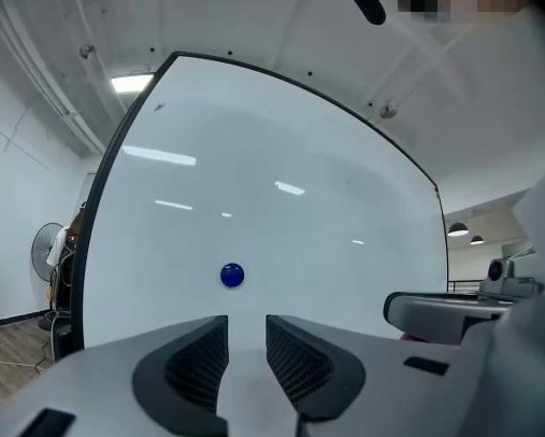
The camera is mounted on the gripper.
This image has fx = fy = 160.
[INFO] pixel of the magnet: (x=231, y=276)
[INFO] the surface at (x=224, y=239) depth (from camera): 20.0 centimeters.
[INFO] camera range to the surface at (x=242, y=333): 17.6 centimeters.
